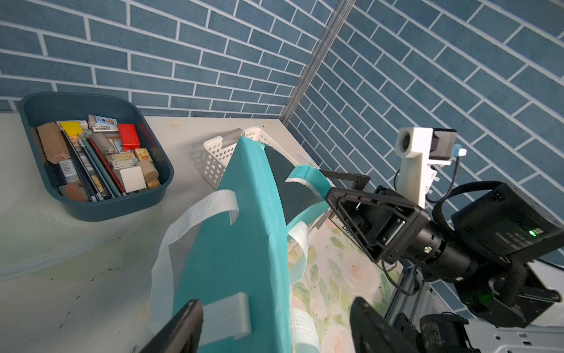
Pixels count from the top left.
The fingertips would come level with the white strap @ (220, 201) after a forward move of 4 inches.
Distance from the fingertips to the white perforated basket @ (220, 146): 17 inches.
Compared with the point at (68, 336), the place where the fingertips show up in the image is higher.
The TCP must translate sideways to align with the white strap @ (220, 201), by 2 inches to the left.
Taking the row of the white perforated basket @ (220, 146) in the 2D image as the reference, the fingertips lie below it.
